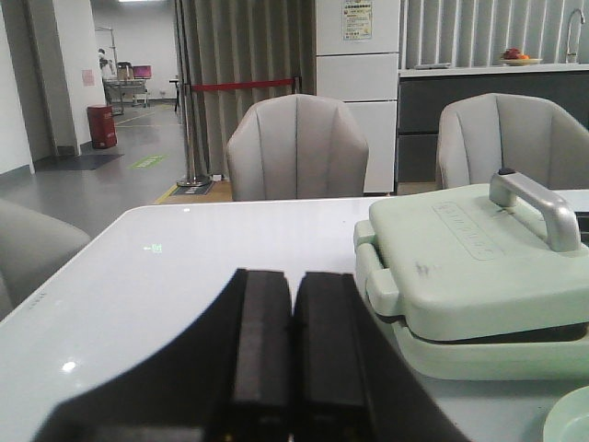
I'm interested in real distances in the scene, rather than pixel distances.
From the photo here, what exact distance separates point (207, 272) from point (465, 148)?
0.98 metres

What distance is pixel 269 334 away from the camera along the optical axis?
0.09m

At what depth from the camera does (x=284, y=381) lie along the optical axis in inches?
3.04

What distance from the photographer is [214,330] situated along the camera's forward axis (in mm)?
87

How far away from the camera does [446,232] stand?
0.45m

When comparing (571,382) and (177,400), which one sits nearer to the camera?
(177,400)

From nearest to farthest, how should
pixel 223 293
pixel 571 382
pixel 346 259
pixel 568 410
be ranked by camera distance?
pixel 223 293 → pixel 568 410 → pixel 571 382 → pixel 346 259

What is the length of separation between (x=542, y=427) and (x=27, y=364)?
46.6 centimetres

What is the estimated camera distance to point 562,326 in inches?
13.78

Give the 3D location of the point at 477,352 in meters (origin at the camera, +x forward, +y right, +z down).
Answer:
(0.349, 0.139, 0.116)

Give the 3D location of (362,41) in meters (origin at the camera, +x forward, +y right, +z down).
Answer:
(3.135, 0.462, -1.097)

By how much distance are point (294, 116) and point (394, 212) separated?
3.806 ft

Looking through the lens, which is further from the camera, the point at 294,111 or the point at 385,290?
the point at 294,111

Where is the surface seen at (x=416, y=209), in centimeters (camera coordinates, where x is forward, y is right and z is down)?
(51.5, 13.8, 1.0)

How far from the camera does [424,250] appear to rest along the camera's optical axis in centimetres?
42.1

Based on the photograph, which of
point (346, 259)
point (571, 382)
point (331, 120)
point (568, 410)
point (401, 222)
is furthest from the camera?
point (331, 120)

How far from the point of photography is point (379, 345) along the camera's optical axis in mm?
87

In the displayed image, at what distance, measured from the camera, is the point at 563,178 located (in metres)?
1.32

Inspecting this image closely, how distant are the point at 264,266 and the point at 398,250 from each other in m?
0.26

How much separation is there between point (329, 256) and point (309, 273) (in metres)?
0.56

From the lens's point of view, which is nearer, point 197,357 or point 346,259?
point 197,357

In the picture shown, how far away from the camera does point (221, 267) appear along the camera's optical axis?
2.131 ft

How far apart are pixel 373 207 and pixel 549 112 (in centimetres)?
107.6
